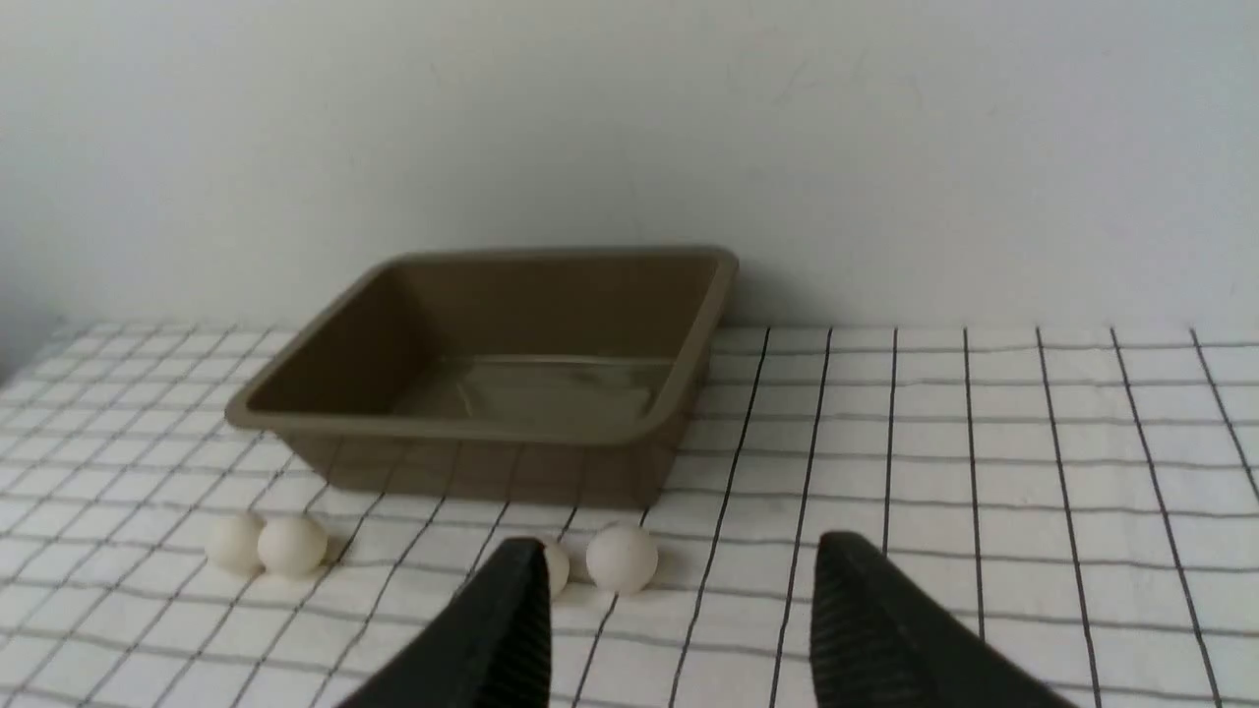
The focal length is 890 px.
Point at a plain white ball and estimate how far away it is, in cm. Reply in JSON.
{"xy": [623, 557], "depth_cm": 49.5}
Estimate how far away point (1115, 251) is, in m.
0.597
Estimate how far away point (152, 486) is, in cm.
67.5
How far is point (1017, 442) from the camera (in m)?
0.548
